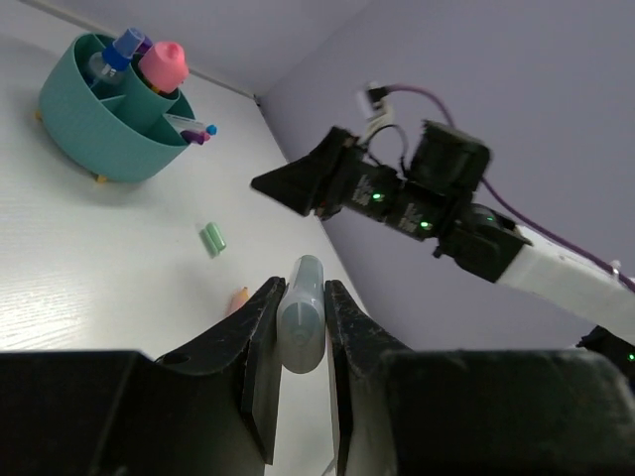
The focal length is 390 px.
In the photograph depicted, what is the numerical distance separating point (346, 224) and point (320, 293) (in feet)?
2.61

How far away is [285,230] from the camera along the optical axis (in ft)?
2.41

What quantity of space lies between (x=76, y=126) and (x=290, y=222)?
1.417ft

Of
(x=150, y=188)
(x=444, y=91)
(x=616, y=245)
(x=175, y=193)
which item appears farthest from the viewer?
(x=444, y=91)

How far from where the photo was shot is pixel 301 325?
108 mm

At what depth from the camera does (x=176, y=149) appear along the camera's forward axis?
43.2 cm

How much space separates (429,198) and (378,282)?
50.9 centimetres

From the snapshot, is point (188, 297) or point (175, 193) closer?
point (188, 297)

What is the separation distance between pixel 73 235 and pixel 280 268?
0.33 metres

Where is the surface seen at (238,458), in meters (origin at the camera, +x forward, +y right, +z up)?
(0.063, -0.013, -0.035)

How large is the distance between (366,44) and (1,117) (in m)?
0.71

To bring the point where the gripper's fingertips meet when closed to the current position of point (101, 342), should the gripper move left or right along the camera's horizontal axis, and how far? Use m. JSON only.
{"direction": "left", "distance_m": 0.193}

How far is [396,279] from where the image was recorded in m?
0.88

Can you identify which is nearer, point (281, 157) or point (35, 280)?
point (35, 280)

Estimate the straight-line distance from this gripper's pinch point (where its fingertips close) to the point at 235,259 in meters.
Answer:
0.44

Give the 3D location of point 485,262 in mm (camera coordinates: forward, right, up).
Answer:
(398, 170, -19)

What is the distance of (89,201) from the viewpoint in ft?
1.36

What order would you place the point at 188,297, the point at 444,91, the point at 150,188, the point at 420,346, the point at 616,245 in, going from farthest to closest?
1. the point at 420,346
2. the point at 444,91
3. the point at 616,245
4. the point at 150,188
5. the point at 188,297

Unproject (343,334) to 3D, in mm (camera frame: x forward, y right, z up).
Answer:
(89, 5, -21)

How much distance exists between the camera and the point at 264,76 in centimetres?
92.5

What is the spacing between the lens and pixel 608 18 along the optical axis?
66.5cm

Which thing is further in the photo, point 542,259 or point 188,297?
point 188,297

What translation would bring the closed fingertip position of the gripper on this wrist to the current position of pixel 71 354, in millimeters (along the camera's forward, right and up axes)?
(-115, -17, 6)

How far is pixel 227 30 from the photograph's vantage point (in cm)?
73.7

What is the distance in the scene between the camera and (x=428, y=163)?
37.3 centimetres

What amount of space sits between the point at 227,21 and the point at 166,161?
16.51 inches

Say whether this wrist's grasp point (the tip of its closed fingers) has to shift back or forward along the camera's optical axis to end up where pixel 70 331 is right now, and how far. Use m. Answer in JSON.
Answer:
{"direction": "forward", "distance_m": 0.184}
